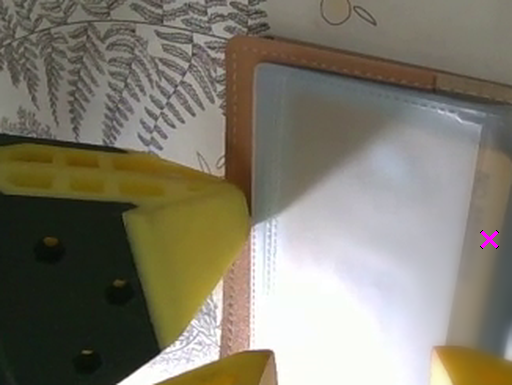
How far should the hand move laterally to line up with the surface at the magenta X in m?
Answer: right 0.03
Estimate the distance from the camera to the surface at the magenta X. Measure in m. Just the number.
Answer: 0.13
